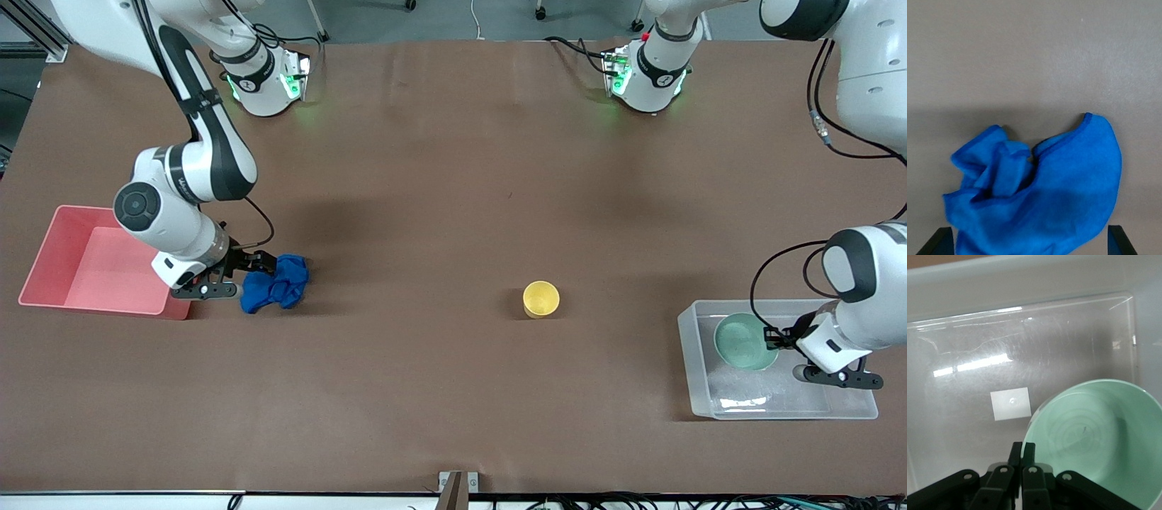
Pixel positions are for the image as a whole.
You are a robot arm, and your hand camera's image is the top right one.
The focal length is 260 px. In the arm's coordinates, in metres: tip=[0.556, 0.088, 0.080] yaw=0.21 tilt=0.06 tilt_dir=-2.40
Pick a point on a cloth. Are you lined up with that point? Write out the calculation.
Cloth: at (1046, 201)
Going straight down, the gripper lands at: (1038, 193)
Gap right in the picture: about 0.008 m
Gap up in the picture: about -0.007 m
Picture right, in the arm's axes = (cos(yaw), sin(yaw)) = (cos(0.21), sin(0.21)) = (0.978, 0.208)
Picture up, in the arm's axes = (-sin(yaw), cos(yaw)) = (-0.208, 0.978)
Move = gap right * picture right + gap up * picture up = 0.008 * (0.978, 0.208) + (-0.007) * (-0.208, 0.978) = (0.009, -0.005) m
Goal = tip + move = (0.556, 0.088) + (0.009, -0.005) = (0.565, 0.083) m
Length of the move = sqrt(0.009^2 + (-0.005)^2) = 0.010 m
Lined up (within 0.02 m)? 0.010 < 0.02, so yes
